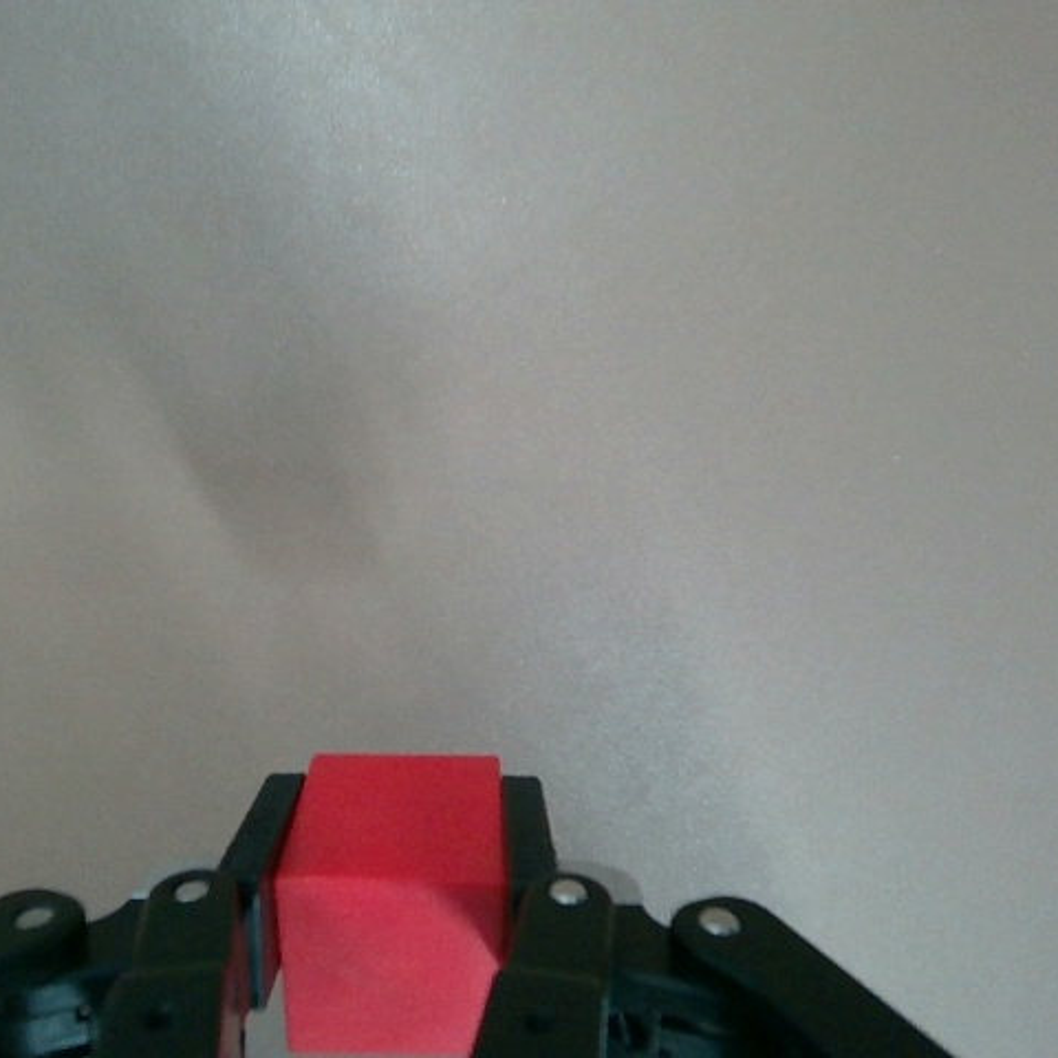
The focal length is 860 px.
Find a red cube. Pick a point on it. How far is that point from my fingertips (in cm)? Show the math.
Where the fingertips would meet: at (402, 861), depth ≈ 16.4 cm
Red cube: at (393, 871), depth ≈ 12.7 cm
Forward = object depth - fingertip depth = 12.7 - 16.4 = -3.7 cm
Right of the fingertips ≈ 0.1 cm
Down from the fingertips ≈ -1.2 cm
Distance = √(forward² + right² + down²) = √((-3.7)² + 0.1² + (-1.2)²) = 3.9 cm
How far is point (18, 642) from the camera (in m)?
0.27
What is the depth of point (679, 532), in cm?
26.9
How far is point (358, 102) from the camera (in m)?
0.24
